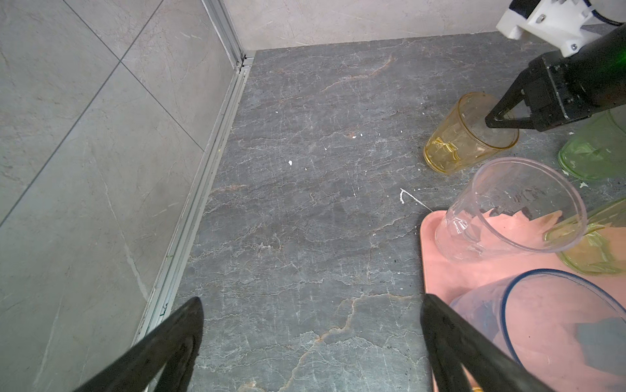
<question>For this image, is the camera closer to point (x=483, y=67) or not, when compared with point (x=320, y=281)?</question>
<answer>No.</answer>
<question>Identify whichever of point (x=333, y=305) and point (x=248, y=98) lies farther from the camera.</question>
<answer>Point (x=248, y=98).</answer>
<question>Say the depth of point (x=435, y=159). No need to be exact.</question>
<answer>Approx. 346 millimetres.</answer>
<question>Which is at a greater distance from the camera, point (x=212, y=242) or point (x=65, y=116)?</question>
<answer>Point (x=212, y=242).</answer>
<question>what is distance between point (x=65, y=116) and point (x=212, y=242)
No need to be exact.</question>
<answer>Approx. 238 millimetres.</answer>
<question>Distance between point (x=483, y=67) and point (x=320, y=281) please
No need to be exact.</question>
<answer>Approx. 500 millimetres.</answer>
